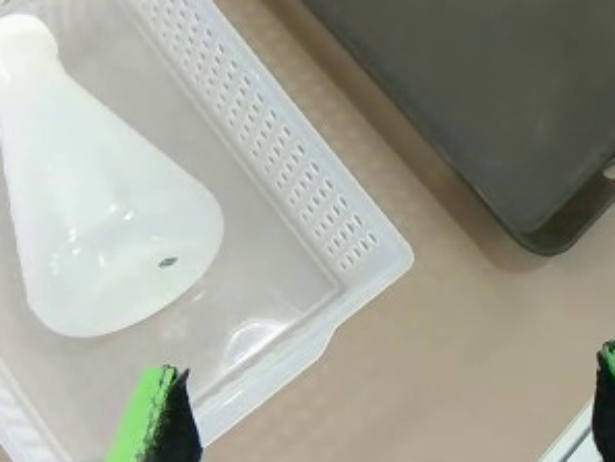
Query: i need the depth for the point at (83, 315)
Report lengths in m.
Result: 0.340 m.
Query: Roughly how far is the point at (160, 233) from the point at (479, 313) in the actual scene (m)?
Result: I'd say 0.212 m.
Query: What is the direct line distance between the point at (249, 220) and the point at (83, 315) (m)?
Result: Just about 0.128 m.
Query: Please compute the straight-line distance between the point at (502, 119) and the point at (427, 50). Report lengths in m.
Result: 0.069 m
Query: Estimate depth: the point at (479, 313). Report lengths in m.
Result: Estimated at 0.451 m.
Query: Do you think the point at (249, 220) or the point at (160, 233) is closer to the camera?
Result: The closer one is the point at (160, 233).
